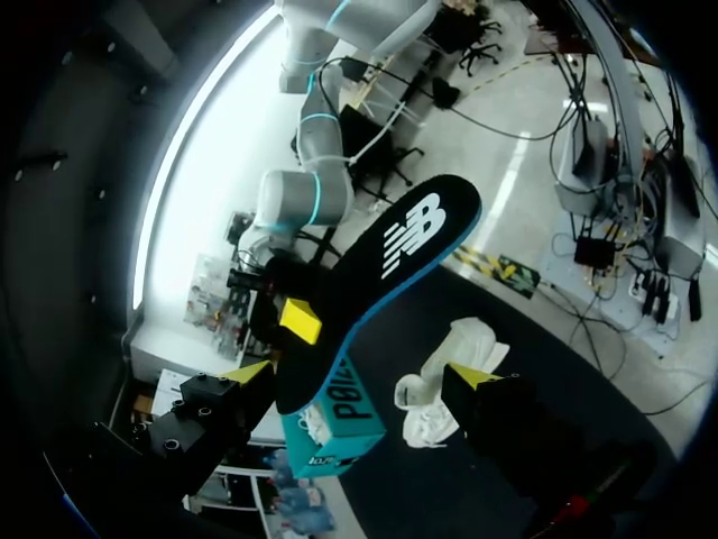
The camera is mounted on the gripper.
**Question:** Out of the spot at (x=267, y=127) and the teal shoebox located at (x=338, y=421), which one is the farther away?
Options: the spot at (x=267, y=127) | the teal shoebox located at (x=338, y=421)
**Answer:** the spot at (x=267, y=127)

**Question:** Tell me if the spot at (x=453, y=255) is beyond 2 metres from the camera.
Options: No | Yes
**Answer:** No

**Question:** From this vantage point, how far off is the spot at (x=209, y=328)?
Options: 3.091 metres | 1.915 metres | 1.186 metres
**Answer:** 3.091 metres

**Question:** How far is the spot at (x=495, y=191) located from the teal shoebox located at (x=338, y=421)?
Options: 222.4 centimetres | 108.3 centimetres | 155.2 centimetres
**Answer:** 155.2 centimetres

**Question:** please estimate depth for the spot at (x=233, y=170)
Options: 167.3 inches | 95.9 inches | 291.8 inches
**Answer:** 95.9 inches

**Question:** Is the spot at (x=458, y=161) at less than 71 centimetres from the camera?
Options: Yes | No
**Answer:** No

